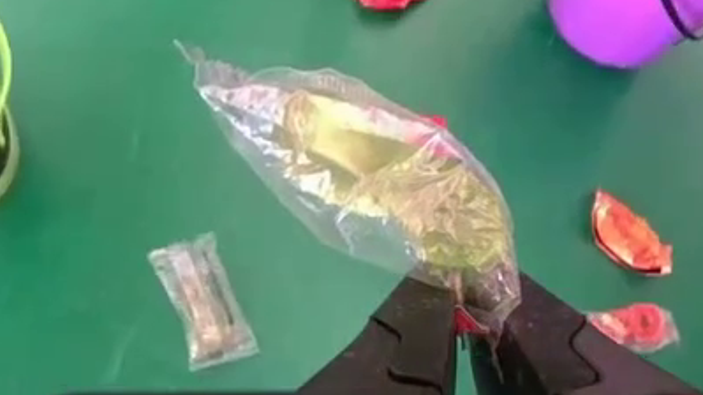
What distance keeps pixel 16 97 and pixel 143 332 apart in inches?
6.90

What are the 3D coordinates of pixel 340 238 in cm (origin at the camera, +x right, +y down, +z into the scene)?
(-0.2, 0.8, 10.8)

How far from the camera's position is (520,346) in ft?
0.227

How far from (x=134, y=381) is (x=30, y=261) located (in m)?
0.092

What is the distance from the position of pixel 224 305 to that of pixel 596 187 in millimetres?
286

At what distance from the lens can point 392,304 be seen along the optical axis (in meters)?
0.081

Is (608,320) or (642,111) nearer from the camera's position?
(608,320)

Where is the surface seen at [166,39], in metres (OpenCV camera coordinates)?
(-0.131, -0.113, 0.419)

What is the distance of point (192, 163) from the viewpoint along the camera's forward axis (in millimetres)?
386

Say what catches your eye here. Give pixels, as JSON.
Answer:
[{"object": "pale clear-greenish crinkly-wrapped candy", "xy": [369, 177]}]

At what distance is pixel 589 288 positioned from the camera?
1.299 feet

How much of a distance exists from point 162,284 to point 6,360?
0.277 feet

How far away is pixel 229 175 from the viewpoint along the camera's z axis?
15.20 inches

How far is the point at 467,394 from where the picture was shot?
356mm

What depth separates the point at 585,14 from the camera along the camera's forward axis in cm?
43.5

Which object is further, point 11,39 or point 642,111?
point 642,111

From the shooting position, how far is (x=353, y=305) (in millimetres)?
366

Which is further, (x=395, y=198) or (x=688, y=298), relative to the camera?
(x=688, y=298)
